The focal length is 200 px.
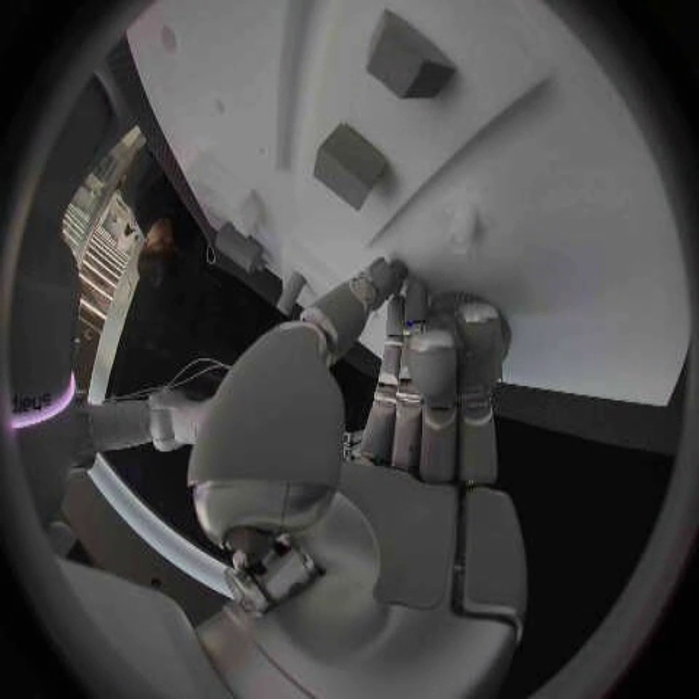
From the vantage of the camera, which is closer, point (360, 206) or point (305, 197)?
point (360, 206)

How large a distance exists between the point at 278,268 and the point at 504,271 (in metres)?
0.264

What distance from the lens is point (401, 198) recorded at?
0.073 m

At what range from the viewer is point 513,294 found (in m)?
0.080

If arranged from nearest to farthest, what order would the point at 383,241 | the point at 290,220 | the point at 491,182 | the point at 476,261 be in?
1. the point at 491,182
2. the point at 476,261
3. the point at 383,241
4. the point at 290,220

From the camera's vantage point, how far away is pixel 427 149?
0.050 meters

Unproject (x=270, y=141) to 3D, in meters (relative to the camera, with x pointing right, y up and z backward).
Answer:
(-0.043, 0.087, -0.076)

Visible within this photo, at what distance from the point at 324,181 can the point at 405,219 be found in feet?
0.145

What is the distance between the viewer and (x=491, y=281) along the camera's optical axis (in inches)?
3.31

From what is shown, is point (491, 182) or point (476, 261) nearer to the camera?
point (491, 182)

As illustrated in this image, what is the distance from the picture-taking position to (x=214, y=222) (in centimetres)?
23.7

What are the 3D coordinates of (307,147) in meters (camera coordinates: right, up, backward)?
(-0.022, 0.079, -0.076)

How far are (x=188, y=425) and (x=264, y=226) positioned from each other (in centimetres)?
36.9

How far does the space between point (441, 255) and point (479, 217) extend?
2.9cm

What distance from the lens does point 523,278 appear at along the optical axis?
0.227 feet

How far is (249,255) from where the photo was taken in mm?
214

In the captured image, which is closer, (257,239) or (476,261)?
(476,261)

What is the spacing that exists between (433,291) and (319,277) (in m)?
0.105

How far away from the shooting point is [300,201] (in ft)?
0.377

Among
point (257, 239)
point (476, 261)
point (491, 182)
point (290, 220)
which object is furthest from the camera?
point (257, 239)

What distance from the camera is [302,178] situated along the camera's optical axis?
9.6cm

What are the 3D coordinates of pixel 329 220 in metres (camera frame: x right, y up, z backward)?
(-0.015, 0.066, -0.116)

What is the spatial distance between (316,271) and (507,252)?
0.151 m
